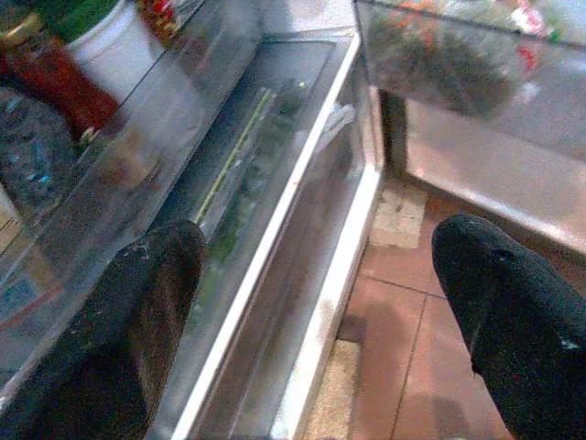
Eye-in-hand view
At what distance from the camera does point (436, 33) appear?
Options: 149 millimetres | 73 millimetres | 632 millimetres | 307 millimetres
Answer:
307 millimetres
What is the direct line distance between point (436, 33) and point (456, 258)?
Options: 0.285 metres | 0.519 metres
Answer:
0.285 metres
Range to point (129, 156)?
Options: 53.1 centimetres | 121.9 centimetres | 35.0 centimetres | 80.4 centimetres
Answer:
35.0 centimetres
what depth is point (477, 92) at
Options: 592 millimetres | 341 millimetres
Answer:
341 millimetres
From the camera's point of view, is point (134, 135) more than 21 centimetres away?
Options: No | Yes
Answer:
Yes
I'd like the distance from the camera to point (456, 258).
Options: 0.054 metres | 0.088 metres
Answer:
0.088 metres
